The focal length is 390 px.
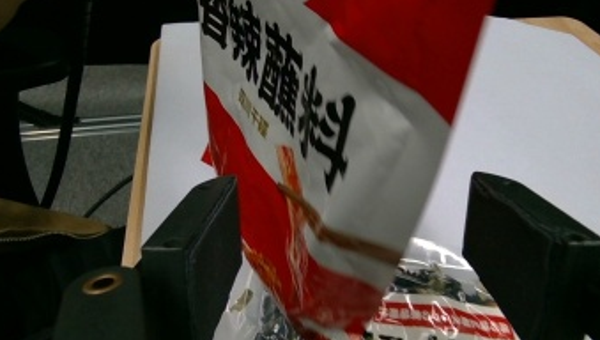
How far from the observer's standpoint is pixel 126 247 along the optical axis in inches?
10.44

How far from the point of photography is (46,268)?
13.09 inches

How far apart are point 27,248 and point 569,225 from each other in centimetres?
40.1

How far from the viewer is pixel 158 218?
0.889 ft

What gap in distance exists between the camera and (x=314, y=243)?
0.10 metres

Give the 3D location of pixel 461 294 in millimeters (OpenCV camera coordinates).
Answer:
(94, 73, 218)

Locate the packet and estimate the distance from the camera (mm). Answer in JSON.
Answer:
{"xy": [317, 139], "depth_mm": 95}

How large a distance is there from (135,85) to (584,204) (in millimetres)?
1392

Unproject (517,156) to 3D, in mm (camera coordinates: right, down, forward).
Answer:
(188, -11, 320)

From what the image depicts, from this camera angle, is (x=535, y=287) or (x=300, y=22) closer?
(x=535, y=287)

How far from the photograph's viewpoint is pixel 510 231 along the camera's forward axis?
3.05 inches

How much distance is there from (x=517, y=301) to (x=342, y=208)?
0.04 meters

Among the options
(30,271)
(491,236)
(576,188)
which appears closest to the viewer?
(491,236)

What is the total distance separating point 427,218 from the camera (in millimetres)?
274

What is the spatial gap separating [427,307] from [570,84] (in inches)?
13.25

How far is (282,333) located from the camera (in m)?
0.20

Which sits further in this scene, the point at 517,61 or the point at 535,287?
the point at 517,61

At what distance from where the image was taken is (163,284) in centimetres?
6.8
